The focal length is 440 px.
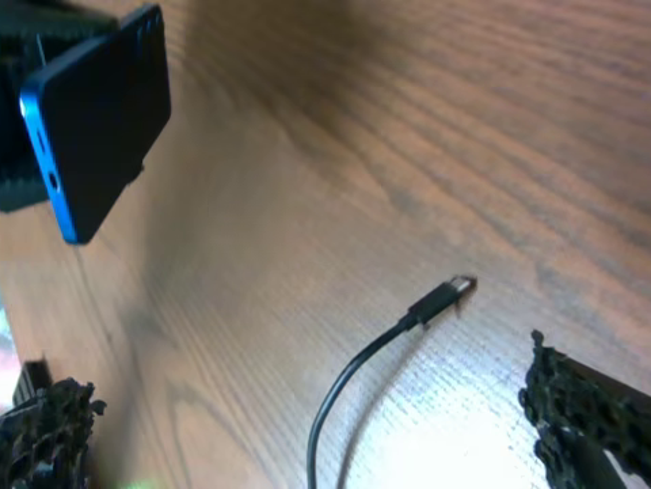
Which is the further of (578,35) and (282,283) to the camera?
(282,283)

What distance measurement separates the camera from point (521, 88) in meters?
0.202

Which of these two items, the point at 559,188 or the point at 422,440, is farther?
the point at 422,440

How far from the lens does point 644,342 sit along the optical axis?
0.166 m

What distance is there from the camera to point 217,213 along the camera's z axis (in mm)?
329

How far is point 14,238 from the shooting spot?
64.1cm

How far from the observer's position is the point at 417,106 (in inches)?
9.19

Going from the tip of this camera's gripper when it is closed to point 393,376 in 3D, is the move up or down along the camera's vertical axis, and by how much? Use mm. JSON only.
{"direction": "down", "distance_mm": 32}

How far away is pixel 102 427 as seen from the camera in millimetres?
405

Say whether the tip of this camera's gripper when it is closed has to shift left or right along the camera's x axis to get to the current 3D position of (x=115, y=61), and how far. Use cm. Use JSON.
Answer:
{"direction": "left", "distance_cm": 9.5}

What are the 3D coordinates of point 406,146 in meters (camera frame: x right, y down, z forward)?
(0.042, -0.052, 0.235)

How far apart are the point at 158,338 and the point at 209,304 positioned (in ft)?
0.247

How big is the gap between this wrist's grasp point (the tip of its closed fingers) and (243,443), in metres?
0.217

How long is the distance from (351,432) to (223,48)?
297 mm

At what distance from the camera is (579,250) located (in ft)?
0.593

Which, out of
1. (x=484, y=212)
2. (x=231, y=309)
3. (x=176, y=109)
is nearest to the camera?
(x=484, y=212)

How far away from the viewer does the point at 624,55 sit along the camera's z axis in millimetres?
179

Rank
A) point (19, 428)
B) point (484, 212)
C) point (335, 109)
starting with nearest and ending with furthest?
point (19, 428), point (484, 212), point (335, 109)

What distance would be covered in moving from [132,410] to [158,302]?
0.330 feet

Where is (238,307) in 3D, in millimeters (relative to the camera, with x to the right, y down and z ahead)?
(-61, 44, 303)

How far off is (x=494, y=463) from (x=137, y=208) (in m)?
0.354

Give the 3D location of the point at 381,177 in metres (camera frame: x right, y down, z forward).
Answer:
(0.030, -0.036, 0.242)

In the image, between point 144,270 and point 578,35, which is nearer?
point 578,35

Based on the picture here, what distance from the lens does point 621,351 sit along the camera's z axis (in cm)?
16.9

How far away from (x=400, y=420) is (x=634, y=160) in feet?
0.488

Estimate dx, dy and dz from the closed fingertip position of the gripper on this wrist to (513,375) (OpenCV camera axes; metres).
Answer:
(0.086, 0.021, 0.096)

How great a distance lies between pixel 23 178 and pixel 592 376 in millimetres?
267
